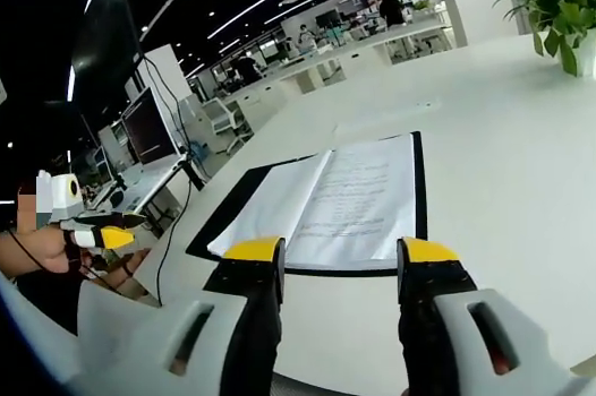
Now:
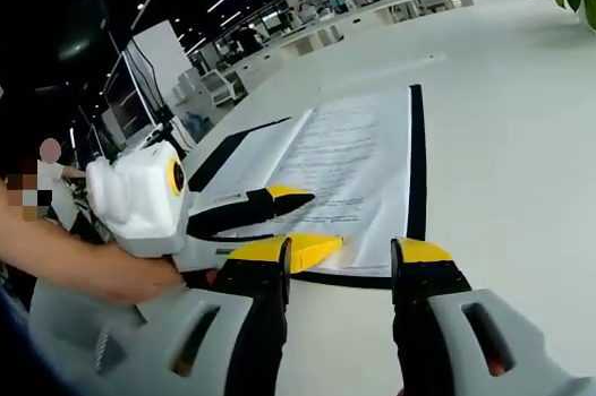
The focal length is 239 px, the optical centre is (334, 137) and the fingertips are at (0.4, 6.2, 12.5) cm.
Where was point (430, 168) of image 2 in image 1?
[428, 198]
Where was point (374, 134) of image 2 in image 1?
[387, 172]
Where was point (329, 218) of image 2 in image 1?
[359, 233]
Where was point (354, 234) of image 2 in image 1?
[379, 241]
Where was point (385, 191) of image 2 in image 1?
[399, 213]
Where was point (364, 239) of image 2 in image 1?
[386, 243]
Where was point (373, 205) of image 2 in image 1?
[391, 221]
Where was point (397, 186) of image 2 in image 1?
[407, 210]
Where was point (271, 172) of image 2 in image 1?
[306, 201]
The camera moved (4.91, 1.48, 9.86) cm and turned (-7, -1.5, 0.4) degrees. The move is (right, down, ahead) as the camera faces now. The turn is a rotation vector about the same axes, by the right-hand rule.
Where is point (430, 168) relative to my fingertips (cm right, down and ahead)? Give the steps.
Match in image 1: (428, 198)
Lens distortion: small
Without the rotation = (428, 198) rotated by (7, 1.5, -0.4) degrees = (433, 168)
Shift in x = 433 − 430 = 3 px, too small to triangulate
Depth ≈ 22.3 cm
Right of the camera ≈ 9.4 cm
Down from the camera ≈ 3.0 cm
Offset = (right, down, depth) − fingertips = (9.4, 3.0, 22.3) − (0.4, 6.2, 12.5) = (9.0, -3.2, 9.8) cm
If I closed now, would that point be between the fingertips? no
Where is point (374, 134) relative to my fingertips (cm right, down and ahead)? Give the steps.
Match in image 1: (387, 172)
Lens distortion: too large to triangulate
Depth ≈ 30.0 cm
Right of the camera = (x − centre x) × depth / focal length = (374 − 334) × 30.0 / 239 = 5.0 cm
Down from the camera = (y − centre y) × depth / focal length = (134 − 137) × 30.0 / 239 = -0.4 cm
Offset = (right, down, depth) − fingertips = (5.0, -0.4, 30.0) − (0.4, 6.2, 12.5) = (4.6, -6.6, 17.5) cm
If I closed now, would that point be between the fingertips? no
